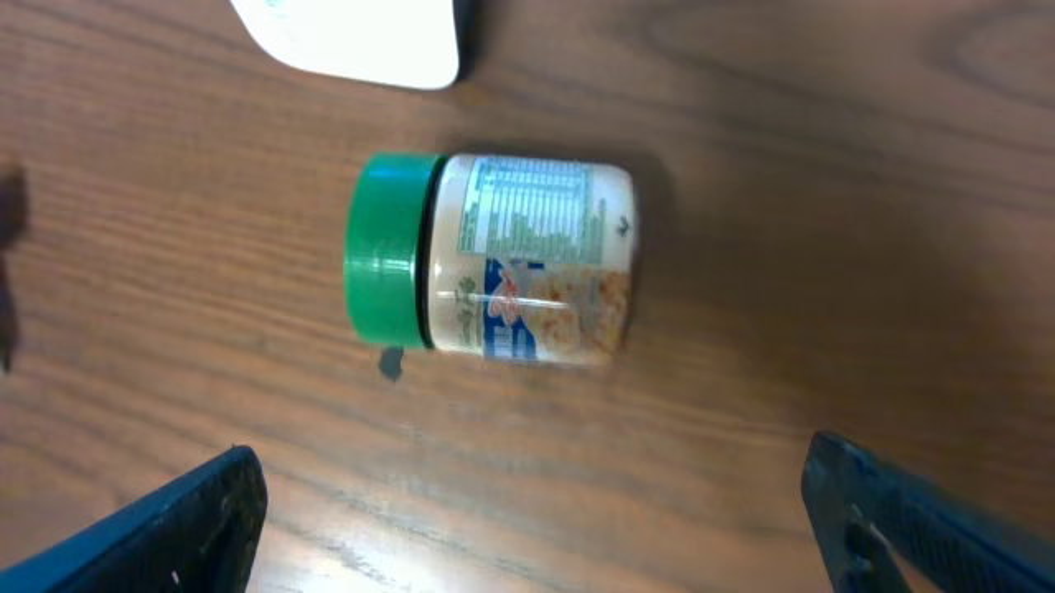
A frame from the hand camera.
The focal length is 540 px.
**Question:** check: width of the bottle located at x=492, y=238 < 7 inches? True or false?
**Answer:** true

